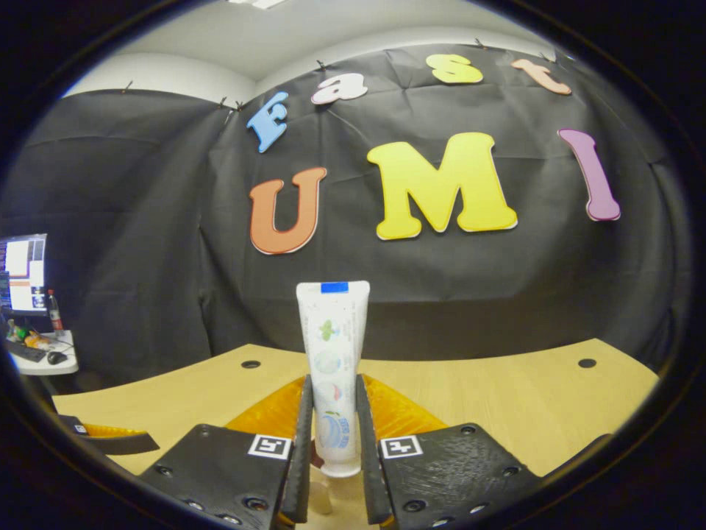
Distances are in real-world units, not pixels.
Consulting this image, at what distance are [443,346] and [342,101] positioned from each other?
3.227 ft

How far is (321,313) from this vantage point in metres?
0.113

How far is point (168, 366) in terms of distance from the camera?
1.878 feet

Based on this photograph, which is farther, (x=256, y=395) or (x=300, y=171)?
(x=300, y=171)

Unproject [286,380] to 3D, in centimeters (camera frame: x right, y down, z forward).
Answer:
(-15.0, 30.1, 46.7)

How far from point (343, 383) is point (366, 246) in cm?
52.1

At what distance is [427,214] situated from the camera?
56.4 centimetres

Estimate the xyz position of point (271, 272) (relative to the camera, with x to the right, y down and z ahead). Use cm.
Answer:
(-25.9, 2.7, 72.0)

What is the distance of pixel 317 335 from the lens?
0.115 meters

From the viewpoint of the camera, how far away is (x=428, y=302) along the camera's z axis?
525 millimetres

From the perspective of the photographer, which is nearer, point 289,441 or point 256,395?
point 289,441

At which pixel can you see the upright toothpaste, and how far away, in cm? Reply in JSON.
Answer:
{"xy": [333, 353], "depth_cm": 11.5}

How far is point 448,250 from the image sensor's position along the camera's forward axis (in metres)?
0.528

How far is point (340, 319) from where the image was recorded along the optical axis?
0.373 ft

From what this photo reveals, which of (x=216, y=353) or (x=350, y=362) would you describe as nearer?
(x=350, y=362)

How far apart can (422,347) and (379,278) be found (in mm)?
225

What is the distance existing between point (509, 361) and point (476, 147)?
624 mm

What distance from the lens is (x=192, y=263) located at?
2.427 ft
